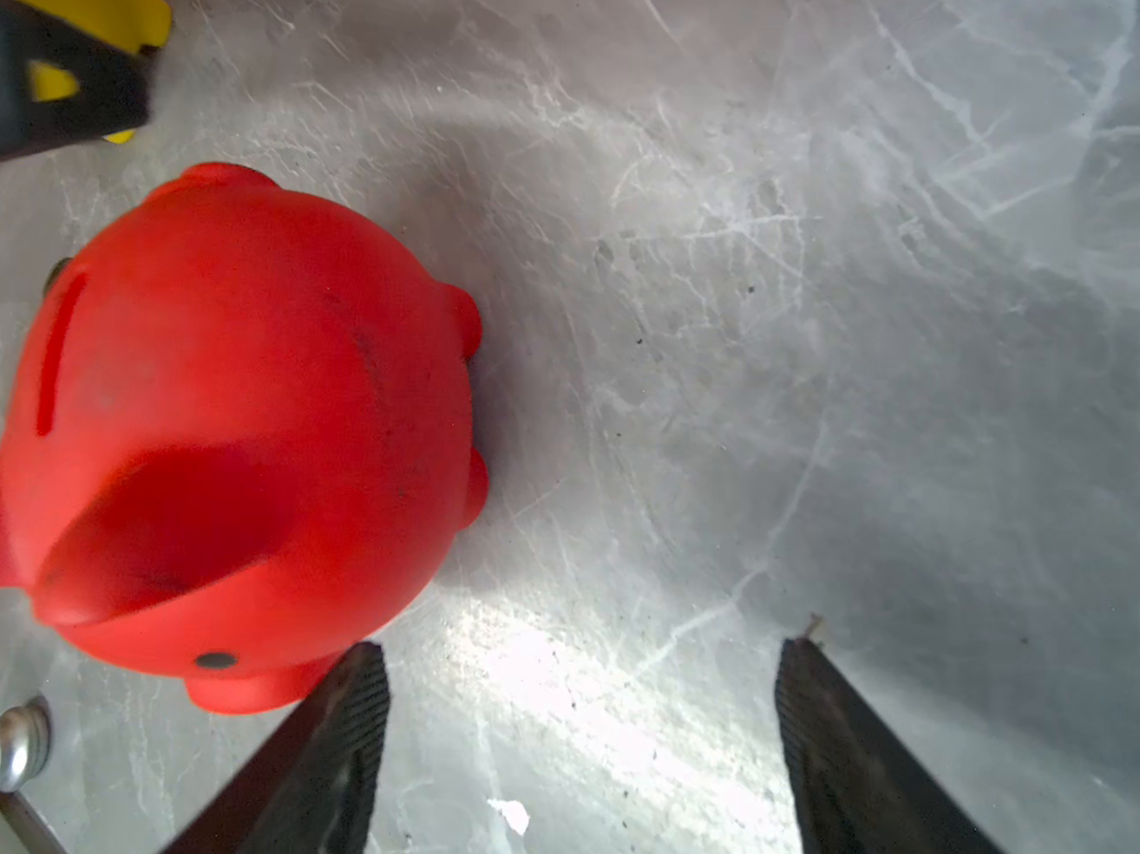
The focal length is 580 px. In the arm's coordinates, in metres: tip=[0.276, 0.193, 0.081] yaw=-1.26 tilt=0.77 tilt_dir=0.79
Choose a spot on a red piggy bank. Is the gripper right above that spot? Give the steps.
Red piggy bank: at (227, 492)
Where the gripper would land: (693, 595)
Gap right in the picture ≈ -0.066 m
Gap up in the picture ≈ 0.026 m
Picture right, in the arm's axes = (cos(yaw), sin(yaw)) = (cos(-1.26), sin(-1.26)) = (0.306, -0.952)
Picture up, in the arm's axes = (-sin(yaw), cos(yaw)) = (0.952, 0.306)
Move = gap right × picture right + gap up × picture up = -0.066 × (0.306, -0.952) + 0.026 × (0.952, 0.306) = (0.005, 0.071) m
New position = tip + move = (0.276, 0.193) + (0.005, 0.071) = (0.281, 0.264) m
Distance to move = √(0.005² + 0.071²) = 0.071 m
Lined up (within 0.02 m)? 0.071 ≥ 0.02, so no
